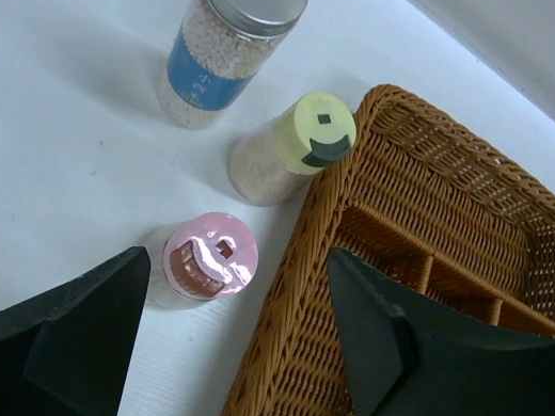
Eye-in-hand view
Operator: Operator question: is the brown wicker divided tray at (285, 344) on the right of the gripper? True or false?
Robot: true
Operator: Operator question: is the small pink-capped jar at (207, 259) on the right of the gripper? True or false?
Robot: false
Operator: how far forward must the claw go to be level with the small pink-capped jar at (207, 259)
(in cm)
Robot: 3.8 centimetres
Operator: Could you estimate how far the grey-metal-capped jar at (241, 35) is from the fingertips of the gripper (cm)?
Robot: 13.2 centimetres
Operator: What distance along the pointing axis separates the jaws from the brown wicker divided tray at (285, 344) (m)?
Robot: 0.026 metres
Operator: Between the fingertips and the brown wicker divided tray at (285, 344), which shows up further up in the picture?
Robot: the fingertips
